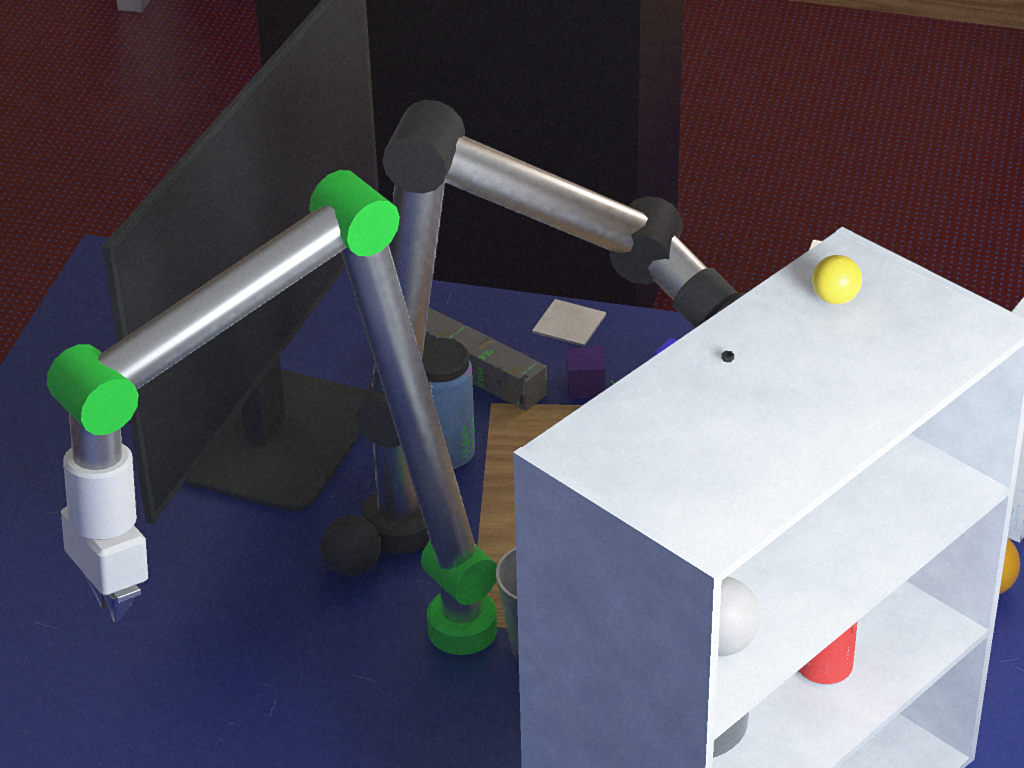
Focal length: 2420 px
What's the length of the vector from the monitor at pixel <215, 229> to the tile at pixel <569, 322>?
Answer:
0.60 m
From where this photo was taken, how far away is the spot at pixel <571, 289>?
Answer:
4.13 m
Estimate the distance from the camera to the tile at pixel <569, 322>.
Answer:
2.97 m
